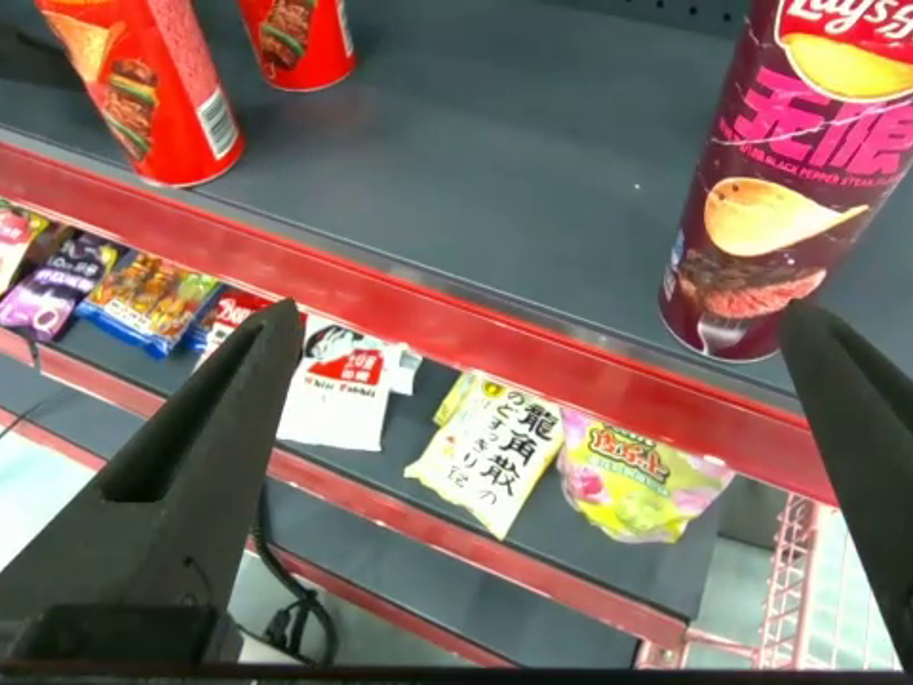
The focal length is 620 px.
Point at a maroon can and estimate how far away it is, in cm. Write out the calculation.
Pixel: (834, 170)
Edges: (725, 78), (889, 195)
Apparent span = sqrt((889 - 725)^2 + (195 - 78)^2) = 201 px
Physical span: about 6.4 cm
Depth = focal length * physical span / apparent span = 620 * 6.4 / 201 = 19.7 cm
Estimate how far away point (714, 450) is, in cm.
29.6
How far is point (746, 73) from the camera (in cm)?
18.9
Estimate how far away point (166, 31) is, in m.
0.286
